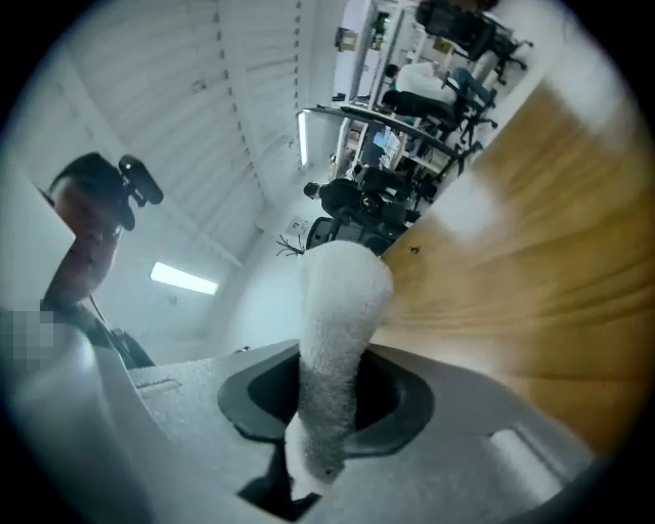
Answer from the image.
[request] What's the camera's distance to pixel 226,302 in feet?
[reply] 9.1 feet
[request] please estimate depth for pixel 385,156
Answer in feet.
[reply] 7.4 feet
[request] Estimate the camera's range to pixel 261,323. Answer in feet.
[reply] 8.8 feet
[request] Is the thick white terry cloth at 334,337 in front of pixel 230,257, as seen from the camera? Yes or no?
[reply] Yes
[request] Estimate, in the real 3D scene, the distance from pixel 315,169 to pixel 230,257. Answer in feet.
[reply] 10.1 feet
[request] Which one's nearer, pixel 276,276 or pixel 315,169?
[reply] Pixel 276,276
